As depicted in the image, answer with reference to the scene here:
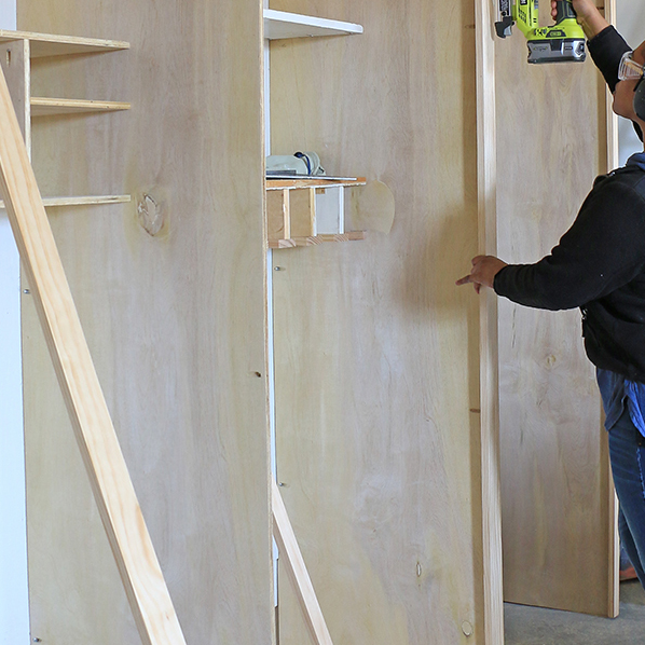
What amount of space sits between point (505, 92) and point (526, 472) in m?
1.27

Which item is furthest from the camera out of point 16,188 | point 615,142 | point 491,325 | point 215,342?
point 615,142

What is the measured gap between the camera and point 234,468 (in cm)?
199

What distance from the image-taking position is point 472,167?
2.56 metres

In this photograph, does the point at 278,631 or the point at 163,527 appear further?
the point at 278,631

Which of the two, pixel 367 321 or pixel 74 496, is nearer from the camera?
pixel 74 496

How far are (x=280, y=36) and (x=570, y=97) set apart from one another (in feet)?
3.40

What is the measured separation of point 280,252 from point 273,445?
1.78 ft

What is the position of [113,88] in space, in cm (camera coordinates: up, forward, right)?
(47, 206, -42)

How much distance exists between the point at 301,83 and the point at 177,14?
819 mm

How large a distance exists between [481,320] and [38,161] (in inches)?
44.5

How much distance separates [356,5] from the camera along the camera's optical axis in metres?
2.66

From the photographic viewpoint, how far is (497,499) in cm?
264

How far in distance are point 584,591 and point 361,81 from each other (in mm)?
1823

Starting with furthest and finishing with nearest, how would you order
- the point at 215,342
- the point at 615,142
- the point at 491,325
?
the point at 615,142, the point at 491,325, the point at 215,342

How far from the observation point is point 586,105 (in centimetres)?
315

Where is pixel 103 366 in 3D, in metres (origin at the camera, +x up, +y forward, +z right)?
(-0.09, 2.16, -0.45)

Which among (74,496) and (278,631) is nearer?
(74,496)

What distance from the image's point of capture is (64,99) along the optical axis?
1.91 meters

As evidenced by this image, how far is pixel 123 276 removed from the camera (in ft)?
6.91

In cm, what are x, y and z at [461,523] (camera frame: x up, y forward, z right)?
(-51, 266, 36)

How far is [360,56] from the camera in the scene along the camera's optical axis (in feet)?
8.74

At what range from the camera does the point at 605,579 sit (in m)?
3.30
